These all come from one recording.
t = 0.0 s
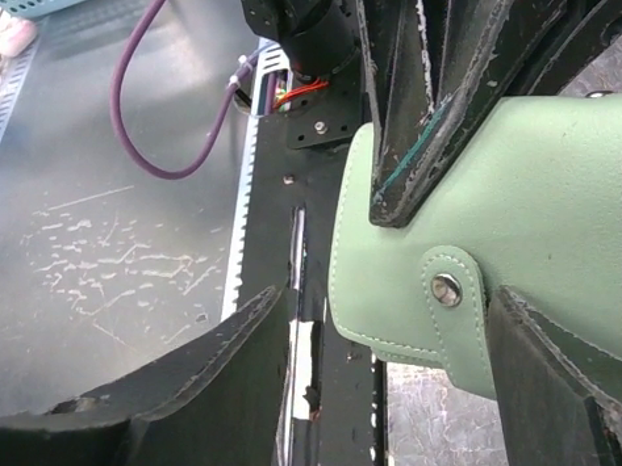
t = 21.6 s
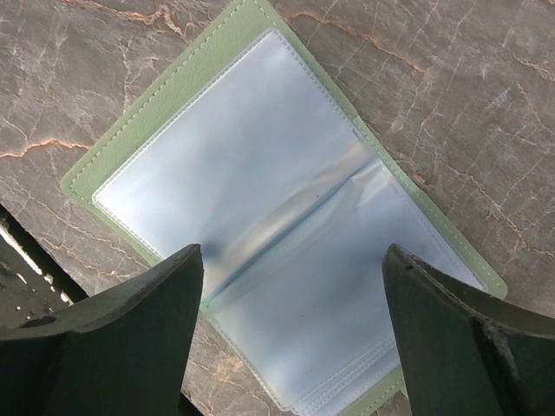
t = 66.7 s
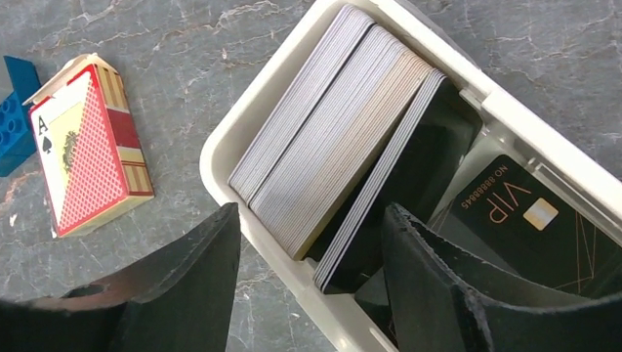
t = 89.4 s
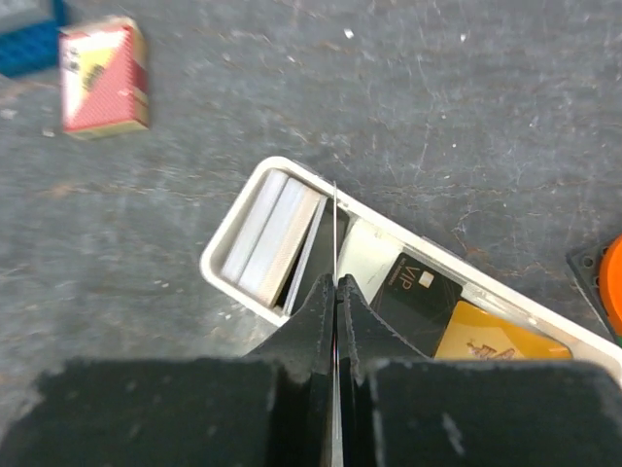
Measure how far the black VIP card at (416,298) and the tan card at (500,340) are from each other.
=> I'd say 67 mm.
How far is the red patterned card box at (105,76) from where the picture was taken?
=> Maybe 377 mm.
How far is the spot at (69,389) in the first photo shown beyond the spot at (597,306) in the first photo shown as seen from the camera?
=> About 384 mm further away.
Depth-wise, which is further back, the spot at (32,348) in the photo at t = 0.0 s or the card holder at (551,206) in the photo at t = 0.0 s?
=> The spot at (32,348) in the photo at t = 0.0 s is the farther one.
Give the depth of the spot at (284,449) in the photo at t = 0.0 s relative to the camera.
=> Roughly 382 mm.
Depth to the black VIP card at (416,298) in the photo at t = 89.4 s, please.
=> Depth: 306 mm.
